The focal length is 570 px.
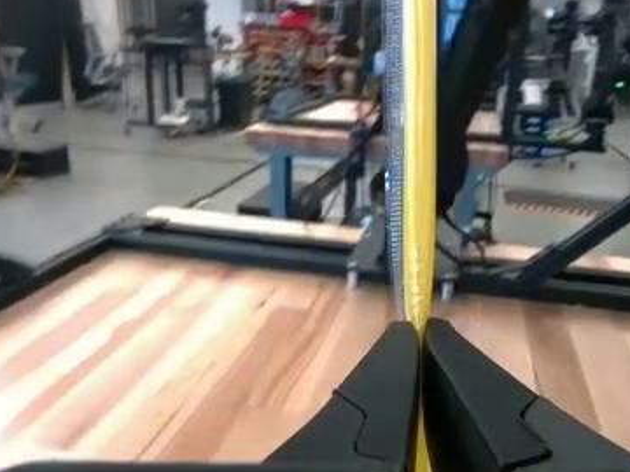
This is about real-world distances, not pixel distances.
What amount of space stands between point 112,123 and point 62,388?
212.64 inches

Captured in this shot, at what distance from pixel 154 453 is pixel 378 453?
14.55 inches

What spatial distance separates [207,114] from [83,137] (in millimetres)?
1117

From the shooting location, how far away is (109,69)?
17.545 ft

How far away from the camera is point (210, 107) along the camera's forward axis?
5449 millimetres

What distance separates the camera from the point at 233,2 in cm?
515.9

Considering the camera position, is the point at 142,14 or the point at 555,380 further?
the point at 142,14

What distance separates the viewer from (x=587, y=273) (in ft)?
2.146

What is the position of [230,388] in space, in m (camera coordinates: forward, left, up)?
(0.459, 0.067, -0.123)

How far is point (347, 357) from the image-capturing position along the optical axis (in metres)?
0.506

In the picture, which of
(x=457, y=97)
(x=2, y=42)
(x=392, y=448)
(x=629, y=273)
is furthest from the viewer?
(x=2, y=42)

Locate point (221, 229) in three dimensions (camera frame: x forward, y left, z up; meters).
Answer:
(0.797, 0.126, 0.008)

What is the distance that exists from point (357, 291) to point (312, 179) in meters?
1.574

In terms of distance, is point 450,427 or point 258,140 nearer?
point 450,427

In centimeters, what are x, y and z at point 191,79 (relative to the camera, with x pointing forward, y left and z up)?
(539.2, 111.3, 143.4)

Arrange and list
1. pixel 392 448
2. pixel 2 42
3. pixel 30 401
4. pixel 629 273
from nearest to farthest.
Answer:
pixel 392 448 → pixel 30 401 → pixel 629 273 → pixel 2 42

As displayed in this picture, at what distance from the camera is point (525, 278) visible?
0.628 m

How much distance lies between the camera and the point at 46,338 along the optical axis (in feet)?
1.753

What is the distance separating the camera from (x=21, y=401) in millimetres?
444

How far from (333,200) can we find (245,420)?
87.97 inches

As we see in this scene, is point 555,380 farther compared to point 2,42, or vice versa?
point 2,42

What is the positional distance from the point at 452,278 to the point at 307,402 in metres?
0.267

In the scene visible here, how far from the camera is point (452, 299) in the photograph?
2.046ft
